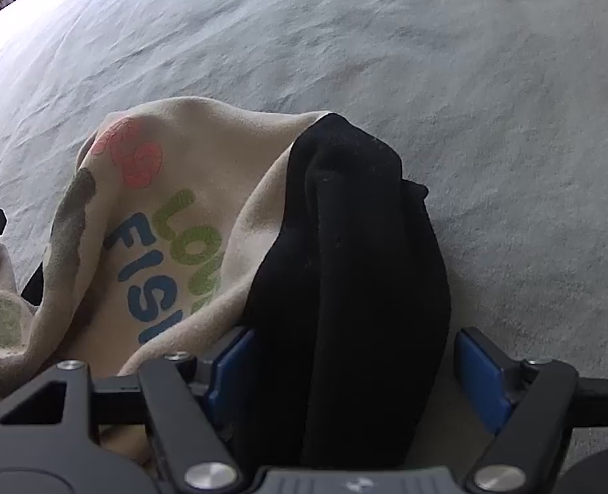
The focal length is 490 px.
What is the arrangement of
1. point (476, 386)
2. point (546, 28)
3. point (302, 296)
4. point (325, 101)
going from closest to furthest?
point (476, 386)
point (302, 296)
point (546, 28)
point (325, 101)

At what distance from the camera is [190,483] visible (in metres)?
0.059

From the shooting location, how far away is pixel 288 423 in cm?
13.7

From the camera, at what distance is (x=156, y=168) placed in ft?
0.784

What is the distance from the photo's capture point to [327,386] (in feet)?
0.396

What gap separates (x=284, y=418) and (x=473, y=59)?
19.5 centimetres

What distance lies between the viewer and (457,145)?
20.5 centimetres

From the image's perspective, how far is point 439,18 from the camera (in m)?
0.261

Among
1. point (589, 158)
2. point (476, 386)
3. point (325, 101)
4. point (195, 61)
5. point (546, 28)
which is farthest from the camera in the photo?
point (195, 61)

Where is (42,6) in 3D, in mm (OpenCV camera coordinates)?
(-694, -598, 1032)

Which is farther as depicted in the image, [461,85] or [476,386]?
[461,85]

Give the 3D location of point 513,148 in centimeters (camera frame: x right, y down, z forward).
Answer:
(8.7, -4.1, 19.0)

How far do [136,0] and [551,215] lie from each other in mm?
606

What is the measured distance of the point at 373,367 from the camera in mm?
123

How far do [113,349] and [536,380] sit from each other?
0.556 feet

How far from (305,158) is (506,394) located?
9.9cm

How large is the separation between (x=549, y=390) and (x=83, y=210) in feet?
0.647

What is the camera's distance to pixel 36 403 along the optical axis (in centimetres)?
7.7

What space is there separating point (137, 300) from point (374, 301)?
0.402 ft

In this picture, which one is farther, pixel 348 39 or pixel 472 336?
pixel 348 39

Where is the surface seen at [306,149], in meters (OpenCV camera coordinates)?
(0.001, -0.032, 0.160)

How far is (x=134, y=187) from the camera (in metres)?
0.238

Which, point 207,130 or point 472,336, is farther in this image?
point 207,130
